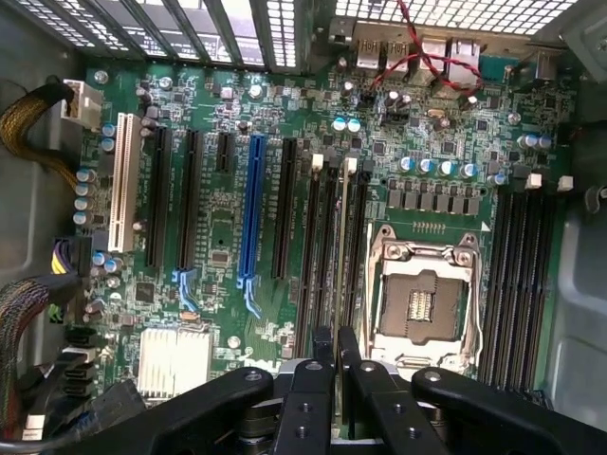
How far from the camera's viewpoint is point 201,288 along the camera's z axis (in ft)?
0.81

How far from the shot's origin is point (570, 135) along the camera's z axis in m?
0.24

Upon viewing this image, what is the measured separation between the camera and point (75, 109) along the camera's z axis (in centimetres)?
21.2

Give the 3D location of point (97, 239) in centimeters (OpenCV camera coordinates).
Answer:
(-13.2, 0.5, 23.8)

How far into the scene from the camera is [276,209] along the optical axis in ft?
0.79

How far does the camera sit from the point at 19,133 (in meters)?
0.18

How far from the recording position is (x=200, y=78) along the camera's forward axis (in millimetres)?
241

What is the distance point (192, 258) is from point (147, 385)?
0.09m

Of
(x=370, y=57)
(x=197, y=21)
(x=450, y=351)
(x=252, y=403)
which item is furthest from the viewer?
(x=450, y=351)

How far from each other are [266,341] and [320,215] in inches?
3.57

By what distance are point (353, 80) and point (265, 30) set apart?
7.7cm

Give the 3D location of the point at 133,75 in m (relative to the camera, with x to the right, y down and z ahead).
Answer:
(-0.110, -0.101, 0.239)

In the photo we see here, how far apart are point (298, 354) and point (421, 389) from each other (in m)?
0.15

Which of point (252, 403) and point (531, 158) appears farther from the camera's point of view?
point (531, 158)

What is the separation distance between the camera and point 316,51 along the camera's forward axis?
0.24 metres

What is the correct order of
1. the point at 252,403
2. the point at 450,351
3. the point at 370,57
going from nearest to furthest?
1. the point at 252,403
2. the point at 370,57
3. the point at 450,351

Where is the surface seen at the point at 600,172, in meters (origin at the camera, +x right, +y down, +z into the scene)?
(0.179, -0.036, 0.221)

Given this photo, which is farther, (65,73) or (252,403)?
(65,73)

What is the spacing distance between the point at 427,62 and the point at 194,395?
20.6cm

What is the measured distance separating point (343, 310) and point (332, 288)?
1.6cm

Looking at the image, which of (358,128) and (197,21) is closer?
(197,21)

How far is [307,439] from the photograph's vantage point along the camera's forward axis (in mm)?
73

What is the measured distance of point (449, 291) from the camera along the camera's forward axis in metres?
0.24
